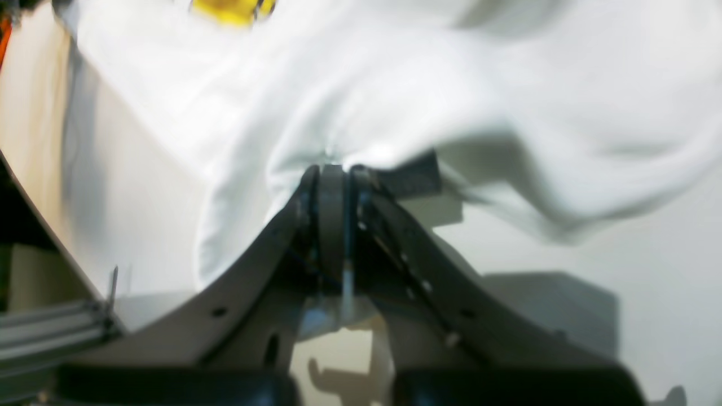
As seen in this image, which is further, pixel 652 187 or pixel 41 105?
pixel 41 105

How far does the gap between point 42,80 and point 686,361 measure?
2.104 ft

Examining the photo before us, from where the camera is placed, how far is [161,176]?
0.837 feet

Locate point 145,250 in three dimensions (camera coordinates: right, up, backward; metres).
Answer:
(-0.188, -0.041, -0.268)

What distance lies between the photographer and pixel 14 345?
248mm

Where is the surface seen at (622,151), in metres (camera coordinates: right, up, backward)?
(0.087, 0.017, -0.102)

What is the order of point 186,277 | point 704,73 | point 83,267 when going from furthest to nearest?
point 83,267, point 186,277, point 704,73

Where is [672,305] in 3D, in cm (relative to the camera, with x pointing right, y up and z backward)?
(10.0, -3.3, -9.8)

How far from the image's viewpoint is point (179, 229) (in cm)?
24.2

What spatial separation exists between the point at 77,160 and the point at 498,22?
16.90 inches

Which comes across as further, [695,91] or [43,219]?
[43,219]

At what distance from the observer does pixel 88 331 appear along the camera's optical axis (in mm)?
287

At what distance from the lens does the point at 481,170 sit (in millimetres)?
120

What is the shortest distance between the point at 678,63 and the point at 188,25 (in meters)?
0.29

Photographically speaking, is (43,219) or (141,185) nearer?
(141,185)

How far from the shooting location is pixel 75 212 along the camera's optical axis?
340mm

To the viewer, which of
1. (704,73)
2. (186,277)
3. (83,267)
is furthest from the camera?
(83,267)

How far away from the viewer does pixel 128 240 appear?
28.2 centimetres

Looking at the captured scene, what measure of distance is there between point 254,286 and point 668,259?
0.13 meters

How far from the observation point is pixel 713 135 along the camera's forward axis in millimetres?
95

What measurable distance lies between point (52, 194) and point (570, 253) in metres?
0.52

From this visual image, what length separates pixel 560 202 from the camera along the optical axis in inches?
4.24

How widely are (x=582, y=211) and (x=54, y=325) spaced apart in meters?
0.41
